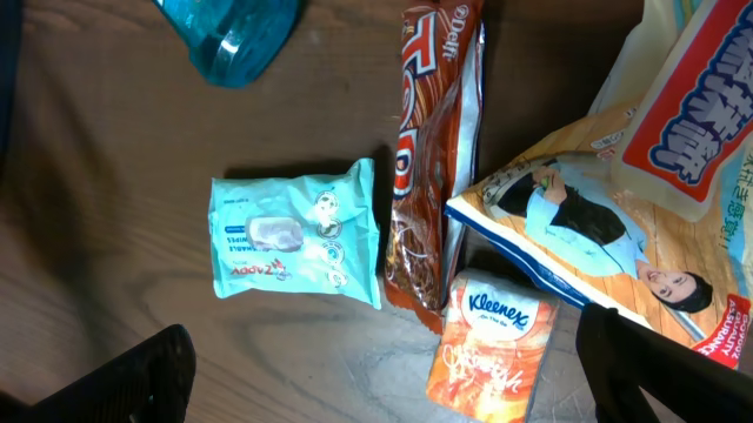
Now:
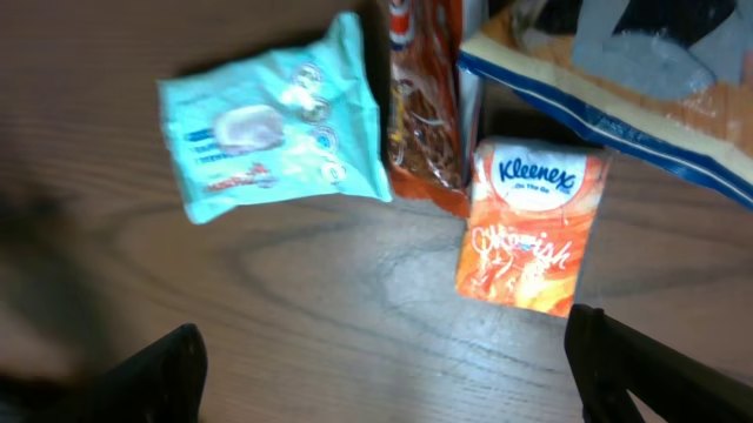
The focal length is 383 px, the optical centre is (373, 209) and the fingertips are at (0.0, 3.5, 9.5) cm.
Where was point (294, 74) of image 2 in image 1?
[317, 198]
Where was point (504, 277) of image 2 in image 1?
[466, 391]
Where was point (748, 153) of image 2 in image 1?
[654, 326]
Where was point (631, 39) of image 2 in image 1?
[563, 230]
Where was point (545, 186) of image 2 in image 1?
[504, 320]
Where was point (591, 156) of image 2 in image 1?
[542, 302]
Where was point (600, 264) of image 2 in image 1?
[555, 390]
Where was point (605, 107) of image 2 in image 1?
[551, 268]
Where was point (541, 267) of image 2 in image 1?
[497, 388]
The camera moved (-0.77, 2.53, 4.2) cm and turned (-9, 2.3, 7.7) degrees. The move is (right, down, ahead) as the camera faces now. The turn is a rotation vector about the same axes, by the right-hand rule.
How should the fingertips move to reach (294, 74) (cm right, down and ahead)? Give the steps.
In image 1: (317, 198)
Lens distortion: small
Corrected for the turn = (317, 198) rotated by (9, -2.3, -7.7) degrees = (295, 146)
Parallax in y = 146 - 74 = 72 px
Pixels from centre = 146 - 209 = -63 px
Depth = (focal length * move down - pixels from centre * move ahead) / parallax = (383 * 2.53 - (-63) * 4.2) / 72 = (968.99 - (-264.6)) / 72 = 1233.59 / 72 = 17.1 cm
Right of the camera = (x - centre x) * depth / focal length = (294 - 373) * 17.1 / 383 = -3.5 cm
Down from the camera = (y - centre y) * depth / focal length = (74 - 209) * 17.1 / 383 = -6.0 cm
From the fingertips = (right, down, depth) - fingertips = (-3.5, -6.0, 17.1) - (0.0, 3.5, 9.5) = (-3.5, -9.5, 7.6) cm
If I closed now, would that point be between the fingertips? no
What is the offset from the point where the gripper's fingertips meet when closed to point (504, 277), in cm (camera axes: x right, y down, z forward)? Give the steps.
In image 1: (466, 391)
Lens distortion: small
Corrected for the turn = (466, 391) rotated by (9, -2.3, -7.7) degrees = (463, 309)
Parallax in x = 463 - 504 = -41 px
Pixels from centre = 463 - 373 = 90 px
Depth = (focal length * move right - pixels from centre * move ahead) / parallax = (383 * (-0.77) - 90 * 4.2) / (-41) = (-294.91 - 378) / (-41) = -672.91 / (-41) = 16.4 cm
Right of the camera = (x - centre x) * depth / focal length = (504 - 373) * 16.4 / 383 = 5.6 cm
Down from the camera = (y - centre y) * depth / focal length = (277 - 209) * 16.4 / 383 = 2.9 cm
From the fingertips = (right, down, depth) - fingertips = (5.6, 2.9, 16.4) - (0.0, 3.5, 9.5) = (5.6, -0.6, 6.9) cm
If I closed now, would that point be between the fingertips? no
